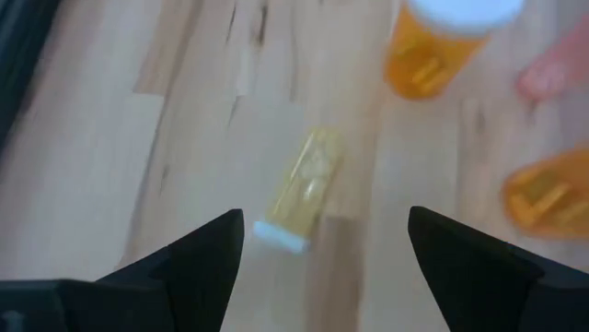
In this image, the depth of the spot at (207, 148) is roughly 17.6 centimetres.
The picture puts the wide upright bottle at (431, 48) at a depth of 12.9 centimetres.
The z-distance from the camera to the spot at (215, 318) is 8.2 centimetres.
